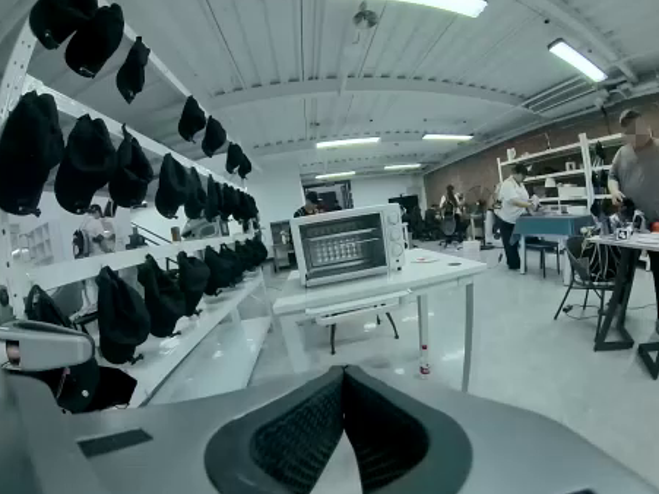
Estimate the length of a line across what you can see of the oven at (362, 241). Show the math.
Real span ~ 42.8 cm
Edge pixels: (295, 253), (404, 235)
Span in pixels = sqrt((404 - 295)**2 + (253 - 235)**2) = 110 px
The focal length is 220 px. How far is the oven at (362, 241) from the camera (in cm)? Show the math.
Distance = focal length * real span / span in pixels = 220 * 42.8 / 110 = 85.6 cm
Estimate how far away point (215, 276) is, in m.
1.05
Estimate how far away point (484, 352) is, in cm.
130.8
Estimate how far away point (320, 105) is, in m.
3.07
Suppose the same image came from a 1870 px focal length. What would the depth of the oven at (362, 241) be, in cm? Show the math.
Distance = focal length * real span / span in pixels = 1870 * 42.8 / 110 = 727.6 cm
